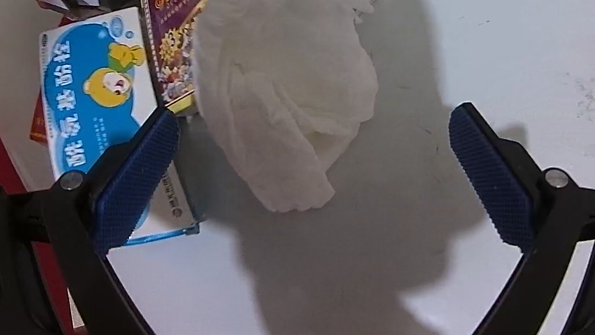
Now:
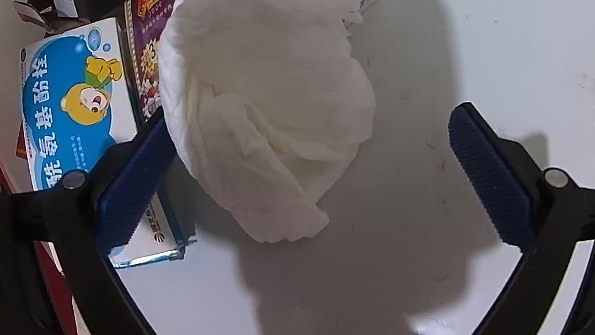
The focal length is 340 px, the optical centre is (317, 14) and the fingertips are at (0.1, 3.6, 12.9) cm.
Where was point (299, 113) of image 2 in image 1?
[312, 92]
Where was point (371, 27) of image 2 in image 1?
[371, 23]
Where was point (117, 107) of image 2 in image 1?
[139, 91]
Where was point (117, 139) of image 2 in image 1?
[136, 123]
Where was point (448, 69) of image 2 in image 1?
[437, 64]
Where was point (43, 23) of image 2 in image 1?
[66, 10]
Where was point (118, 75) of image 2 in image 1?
[140, 61]
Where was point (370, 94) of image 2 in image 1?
[374, 78]
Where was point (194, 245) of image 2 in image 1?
[206, 222]
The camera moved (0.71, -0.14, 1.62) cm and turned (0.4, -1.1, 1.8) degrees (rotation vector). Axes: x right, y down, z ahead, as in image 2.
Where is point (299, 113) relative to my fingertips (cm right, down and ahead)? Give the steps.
Same point in image 1: (312, 92)
Lens distortion: small
With the camera's turn undone = (312, 92) rotated by (-0.4, 1.1, -1.8) degrees = (321, 95)
Parallax in x = 321 - 299 = 22 px
Pixels from centre = 321 - 317 = 4 px
Depth = (focal length × move right - pixels from centre × move ahead) / parallax = (340 × 0.71 - 4 × 1.62) / 22 = (241.4 - 6.48) / 22 = 234.92 / 22 = 10.7 cm
Right of the camera = (x - centre x) × depth / focal length = (299 - 317) × 10.7 / 340 = -0.6 cm
Down from the camera = (y - centre y) × depth / focal length = (113 - 14) × 10.7 / 340 = 3.1 cm
From the fingertips = (right, down, depth) - fingertips = (-0.6, 3.1, 10.7) - (0.1, 3.6, 12.9) = (-0.7, -0.5, -2.2) cm
Would the fingertips close on that exact spot? maybe
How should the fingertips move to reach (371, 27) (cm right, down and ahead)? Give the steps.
Same point in image 1: (371, 23)
Lens distortion: small
With the camera's turn undone = (371, 23) rotated by (-0.4, 1.1, -1.8) degrees = (378, 24)
Parallax in x = 378 - 371 = 7 px, too small to triangulate
Estimated depth ≈ 15.7 cm
Right of the camera = (x - centre x) × depth / focal length = (371 - 317) × 15.7 / 340 = 2.5 cm
Down from the camera = (y - centre y) × depth / focal length = (27 - 14) × 15.7 / 340 = 0.6 cm
From the fingertips = (right, down, depth) - fingertips = (2.5, 0.6, 15.7) - (0.1, 3.6, 12.9) = (2.4, -3.0, 2.8) cm
Would the fingertips close on that exact spot? no
